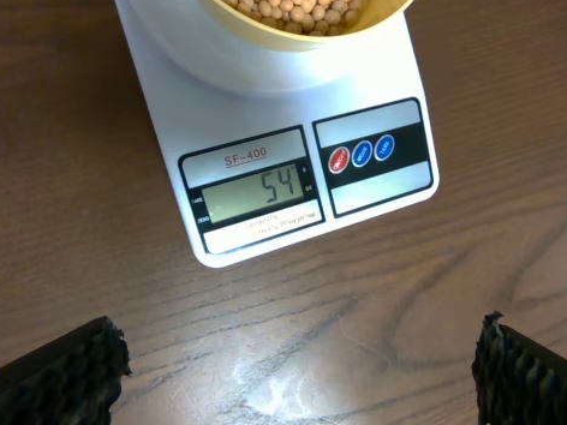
Query: Along the gripper's forward direction, how far do the fingertips have left to the display at (258, 191)? Tell me briefly.
Result: The display at (258, 191): 12.1 centimetres.
Query: where's the scale at (293, 130) from the tool tip, lateral vertical and depth
Tell me briefly.
Result: The scale at (293, 130) is 0.5 centimetres left, 1.8 centimetres up and 13.6 centimetres forward.
Query: Shift the hand to face the bowl at (248, 33): how much over and up or down? Tell me briefly.
Result: You'd go 2.1 centimetres left and 6.7 centimetres up.
Query: How far ahead, along the approach direction, is the bowl at (248, 33) from the gripper fingers? Tell me briefly.
Result: Still 9.3 centimetres.
Query: Lateral shift needed to align the end effector with the display at (258, 191)? Tell me briefly.
Result: From here, 2.3 centimetres left.
